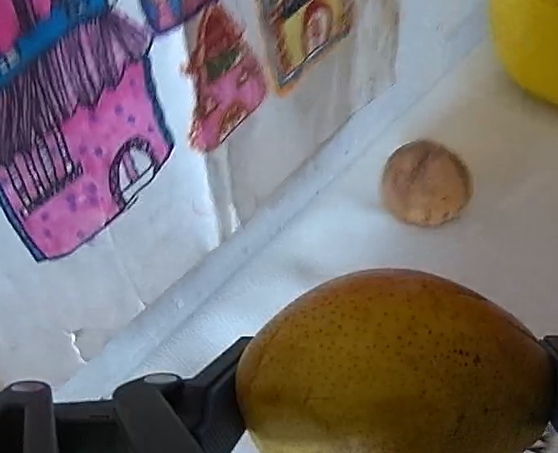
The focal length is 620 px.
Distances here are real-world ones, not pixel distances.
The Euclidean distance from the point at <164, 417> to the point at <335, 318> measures 3.6 centimetres.
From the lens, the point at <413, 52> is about 40.7 centimetres away.
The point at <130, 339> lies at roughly 26.4 centimetres from the camera.
